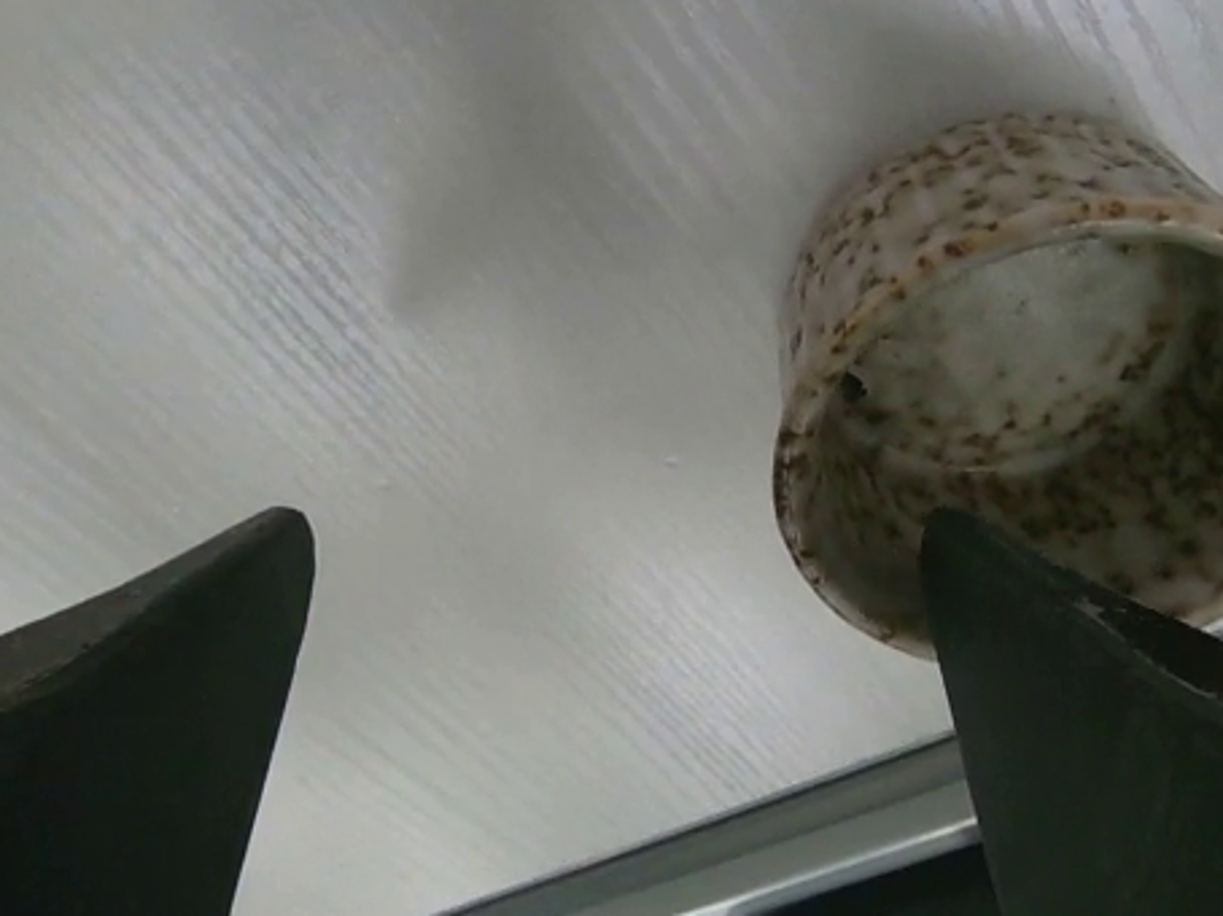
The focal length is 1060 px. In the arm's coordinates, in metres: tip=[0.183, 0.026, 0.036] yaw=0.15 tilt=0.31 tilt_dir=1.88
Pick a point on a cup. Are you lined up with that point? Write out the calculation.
Cup: at (1046, 338)
Going straight down, the gripper lands at: (626, 411)
Gap right in the image ≈ 0.062 m
Gap up in the image ≈ 0.018 m
Image right, in the arm's axes = (cos(yaw), sin(yaw)) = (cos(0.15), sin(0.15)) = (0.989, 0.149)
Image up, in the arm's axes = (-sin(yaw), cos(yaw)) = (-0.149, 0.989)
Move = gap right × image right + gap up × image up = 0.062 × (0.989, 0.149) + 0.018 × (-0.149, 0.989) = (0.059, 0.027) m
New position = tip + move = (0.183, 0.026) + (0.059, 0.027) = (0.242, 0.053) m
Distance to move = √(0.059² + 0.027²) = 0.065 m
Lined up (within 0.02 m)? 0.065 ≥ 0.02, so no
